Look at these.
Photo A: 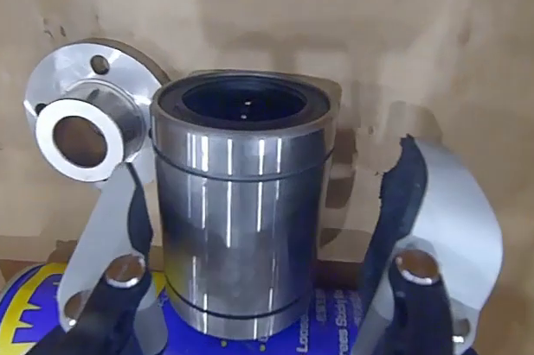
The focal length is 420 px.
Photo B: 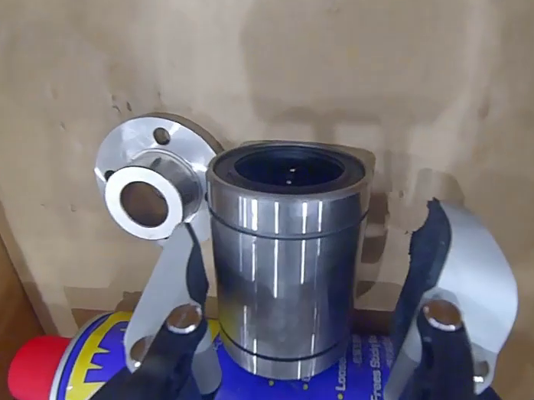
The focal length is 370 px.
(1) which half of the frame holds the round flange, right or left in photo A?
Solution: Left.
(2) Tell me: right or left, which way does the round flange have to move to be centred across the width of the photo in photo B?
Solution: Right.
